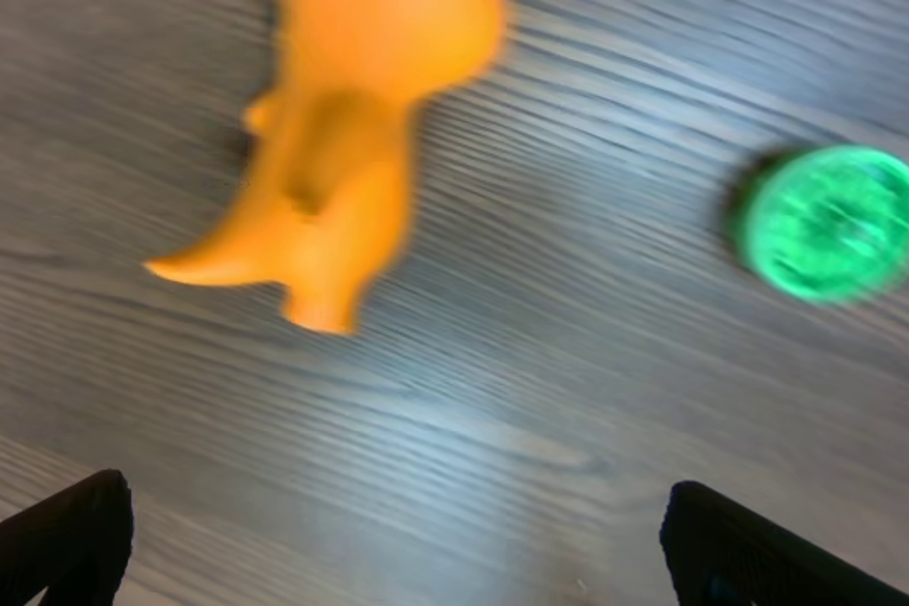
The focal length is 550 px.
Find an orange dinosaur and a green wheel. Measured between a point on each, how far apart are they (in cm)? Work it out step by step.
Orange dinosaur: at (310, 234), depth ≈ 16.3 cm
Green wheel: at (834, 216), depth ≈ 17.9 cm
Difference across the image ≈ 17.0 cm
Depth difference = 17.9 − 16.3 = 1.6 cm
Distance = √(difference across the image² + depth difference²) = √(17.0² + 1.6²) = 17.1 cm
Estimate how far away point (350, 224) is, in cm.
16.4
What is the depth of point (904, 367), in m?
0.213
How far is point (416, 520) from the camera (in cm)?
27.7
